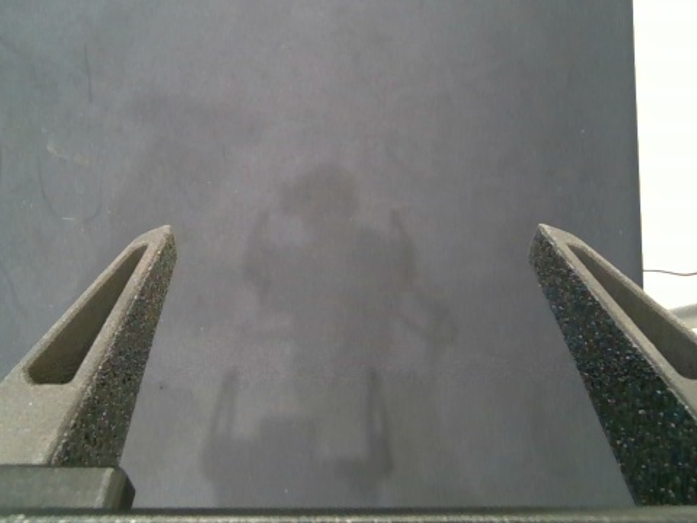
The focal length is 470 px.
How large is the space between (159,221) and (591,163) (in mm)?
368

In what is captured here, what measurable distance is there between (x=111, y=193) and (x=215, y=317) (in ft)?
0.419

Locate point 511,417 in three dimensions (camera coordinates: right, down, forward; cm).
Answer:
(12.0, 11.6, 35.8)

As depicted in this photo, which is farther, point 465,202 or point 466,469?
point 465,202

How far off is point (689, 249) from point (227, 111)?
406 millimetres

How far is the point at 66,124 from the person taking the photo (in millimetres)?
360

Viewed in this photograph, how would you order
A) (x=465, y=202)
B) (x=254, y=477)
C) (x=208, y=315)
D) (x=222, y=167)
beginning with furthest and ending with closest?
1. (x=465, y=202)
2. (x=222, y=167)
3. (x=208, y=315)
4. (x=254, y=477)

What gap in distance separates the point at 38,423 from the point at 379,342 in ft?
0.984

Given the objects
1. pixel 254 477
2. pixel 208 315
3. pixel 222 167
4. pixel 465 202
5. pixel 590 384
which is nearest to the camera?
pixel 590 384

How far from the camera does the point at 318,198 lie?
1.241ft

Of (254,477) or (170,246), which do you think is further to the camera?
(254,477)

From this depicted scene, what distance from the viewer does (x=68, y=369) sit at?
81 millimetres

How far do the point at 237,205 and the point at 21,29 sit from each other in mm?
244

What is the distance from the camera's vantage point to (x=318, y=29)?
421 mm

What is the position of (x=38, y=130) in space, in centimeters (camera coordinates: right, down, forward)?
(-24.7, -10.5, 35.5)

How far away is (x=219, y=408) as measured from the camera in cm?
32.5

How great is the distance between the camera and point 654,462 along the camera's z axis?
0.084 metres

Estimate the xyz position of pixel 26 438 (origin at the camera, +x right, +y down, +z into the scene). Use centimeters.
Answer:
(-4.7, 2.6, 6.5)

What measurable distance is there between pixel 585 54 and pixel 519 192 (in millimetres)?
166

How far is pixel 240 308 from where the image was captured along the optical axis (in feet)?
1.133

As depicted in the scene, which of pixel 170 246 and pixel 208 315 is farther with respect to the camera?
pixel 208 315

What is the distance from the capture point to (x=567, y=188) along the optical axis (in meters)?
0.417

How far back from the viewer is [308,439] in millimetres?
330
